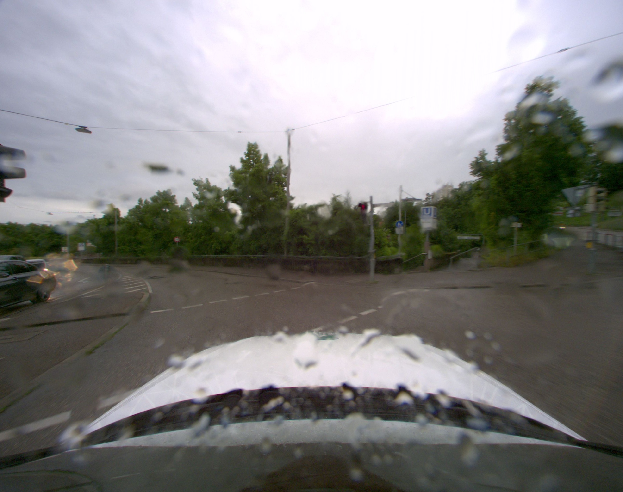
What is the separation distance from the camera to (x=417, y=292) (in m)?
6.95

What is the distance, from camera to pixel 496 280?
309 inches

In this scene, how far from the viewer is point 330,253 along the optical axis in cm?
1341

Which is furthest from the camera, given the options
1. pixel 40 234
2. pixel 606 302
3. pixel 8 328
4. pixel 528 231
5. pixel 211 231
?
pixel 40 234

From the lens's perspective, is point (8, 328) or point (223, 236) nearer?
point (8, 328)

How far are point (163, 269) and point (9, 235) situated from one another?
78304 mm

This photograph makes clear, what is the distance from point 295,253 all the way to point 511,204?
44.3ft

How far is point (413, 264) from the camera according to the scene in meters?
16.8

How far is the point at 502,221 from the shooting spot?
14.0 meters

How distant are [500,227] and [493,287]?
901 cm

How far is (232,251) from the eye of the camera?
24576 mm

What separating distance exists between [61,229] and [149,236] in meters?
73.0

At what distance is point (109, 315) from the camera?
5645mm

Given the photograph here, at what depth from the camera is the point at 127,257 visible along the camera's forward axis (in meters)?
38.4

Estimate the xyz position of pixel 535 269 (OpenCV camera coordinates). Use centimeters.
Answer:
(914, 103, 970)

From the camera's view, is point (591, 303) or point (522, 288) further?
point (522, 288)

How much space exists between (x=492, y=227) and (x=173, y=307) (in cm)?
1801

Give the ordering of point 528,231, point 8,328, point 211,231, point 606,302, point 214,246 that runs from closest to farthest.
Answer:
point 8,328 < point 606,302 < point 528,231 < point 214,246 < point 211,231

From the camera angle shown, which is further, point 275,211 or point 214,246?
point 214,246

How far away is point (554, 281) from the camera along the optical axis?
7.26 m

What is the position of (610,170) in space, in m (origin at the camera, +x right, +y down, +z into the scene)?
(88.96, -22.02, 70.39)

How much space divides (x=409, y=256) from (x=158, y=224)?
3044cm

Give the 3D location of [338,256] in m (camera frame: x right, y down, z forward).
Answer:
(1.27, 0.66, 13.29)
